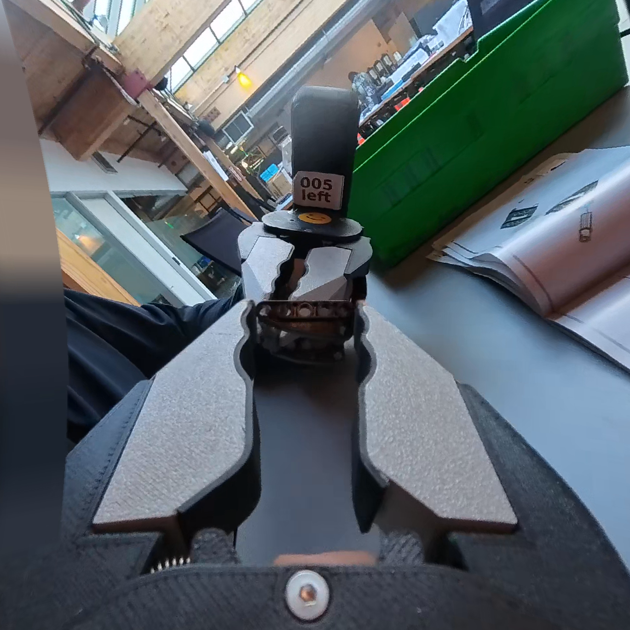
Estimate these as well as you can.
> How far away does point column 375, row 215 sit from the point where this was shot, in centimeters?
Roughly 37.2 cm.
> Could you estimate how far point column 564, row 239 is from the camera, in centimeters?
Roughly 18.8 cm.
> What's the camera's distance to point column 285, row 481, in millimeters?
Roughly 237 mm.
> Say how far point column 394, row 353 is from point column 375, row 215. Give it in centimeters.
Roughly 29.0 cm.
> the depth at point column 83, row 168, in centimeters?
Roughly 457.5 cm.
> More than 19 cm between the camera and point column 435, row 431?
No.
